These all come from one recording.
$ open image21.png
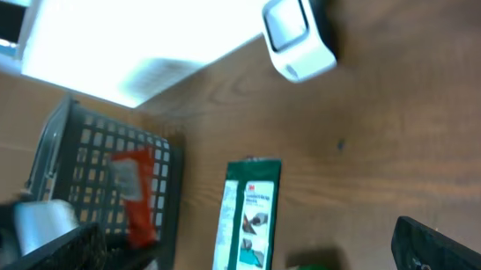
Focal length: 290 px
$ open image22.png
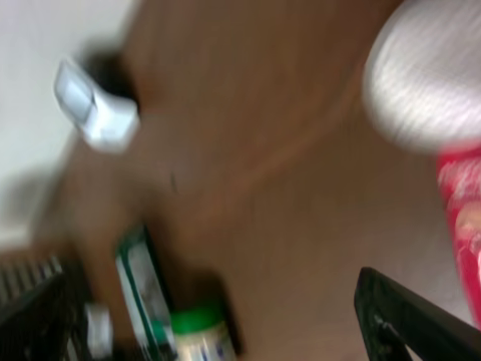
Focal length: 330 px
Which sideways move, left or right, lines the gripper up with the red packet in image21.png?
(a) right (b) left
(b) left
